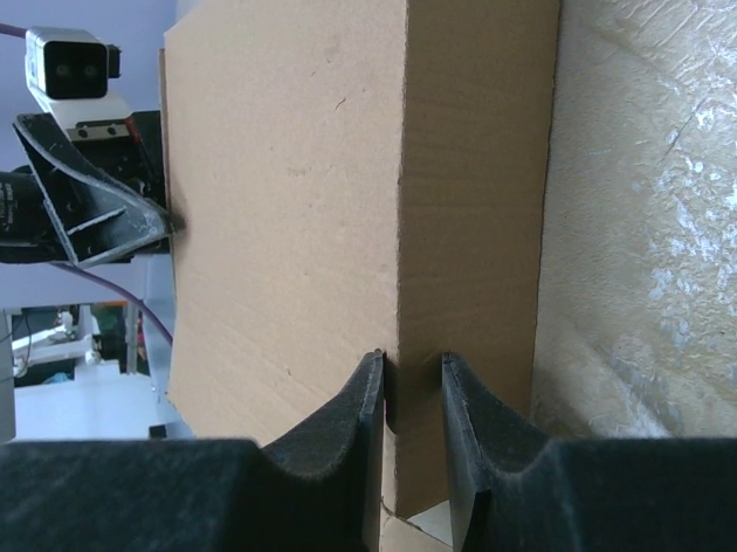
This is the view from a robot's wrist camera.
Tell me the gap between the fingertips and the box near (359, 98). Close to 8.0 cm.
